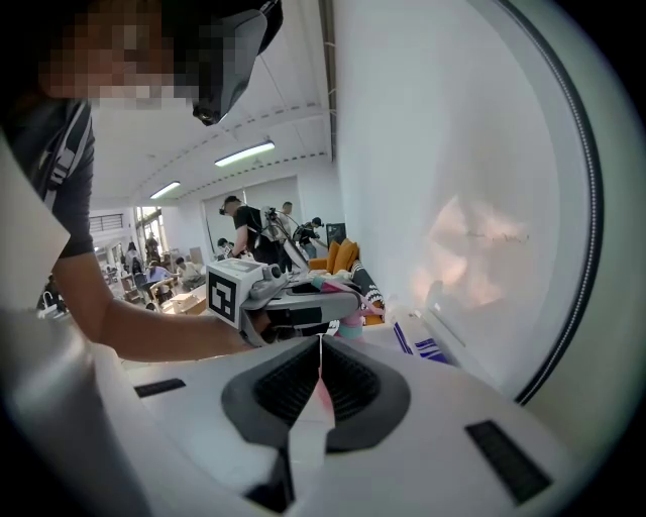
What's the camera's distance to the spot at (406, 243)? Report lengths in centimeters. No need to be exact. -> 44 centimeters
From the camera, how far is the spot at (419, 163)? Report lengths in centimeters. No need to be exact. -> 29 centimeters
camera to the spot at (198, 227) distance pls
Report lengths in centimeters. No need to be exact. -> 376 centimeters
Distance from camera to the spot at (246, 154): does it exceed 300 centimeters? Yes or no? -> no
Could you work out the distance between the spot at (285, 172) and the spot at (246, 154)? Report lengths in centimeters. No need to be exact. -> 139 centimeters
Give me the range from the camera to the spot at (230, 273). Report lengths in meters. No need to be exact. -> 0.17 meters
